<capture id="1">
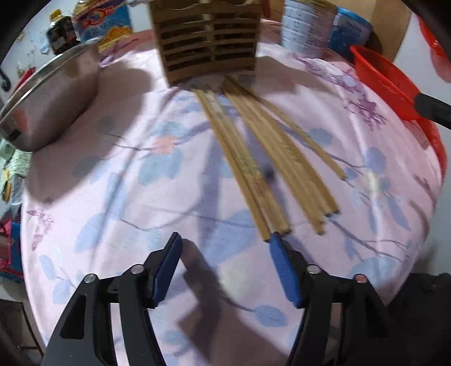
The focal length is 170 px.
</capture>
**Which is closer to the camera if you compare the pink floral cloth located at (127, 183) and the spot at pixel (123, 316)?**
the spot at pixel (123, 316)

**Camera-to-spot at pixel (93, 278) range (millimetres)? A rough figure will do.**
60 millimetres

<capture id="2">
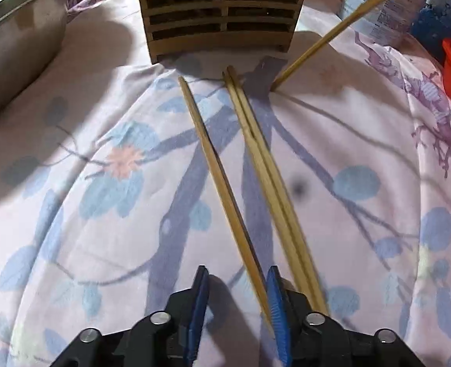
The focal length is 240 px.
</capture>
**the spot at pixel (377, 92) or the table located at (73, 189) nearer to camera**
the table located at (73, 189)

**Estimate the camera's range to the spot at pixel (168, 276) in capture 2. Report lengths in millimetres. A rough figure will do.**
123 millimetres

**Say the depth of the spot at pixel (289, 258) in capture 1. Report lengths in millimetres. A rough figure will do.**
85 millimetres

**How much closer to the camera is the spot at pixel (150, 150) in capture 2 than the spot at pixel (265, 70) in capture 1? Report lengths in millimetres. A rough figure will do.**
69 millimetres

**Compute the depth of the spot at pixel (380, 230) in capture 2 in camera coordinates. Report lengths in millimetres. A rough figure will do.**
140 millimetres

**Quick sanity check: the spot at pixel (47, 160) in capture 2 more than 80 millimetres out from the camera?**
yes

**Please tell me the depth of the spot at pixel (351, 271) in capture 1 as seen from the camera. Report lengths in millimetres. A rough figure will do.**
111 millimetres

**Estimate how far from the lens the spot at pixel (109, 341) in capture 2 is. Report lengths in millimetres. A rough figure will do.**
65 millimetres

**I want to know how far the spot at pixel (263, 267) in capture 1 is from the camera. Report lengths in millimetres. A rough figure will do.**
117 millimetres

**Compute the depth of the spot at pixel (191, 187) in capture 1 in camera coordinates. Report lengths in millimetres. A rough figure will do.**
142 millimetres

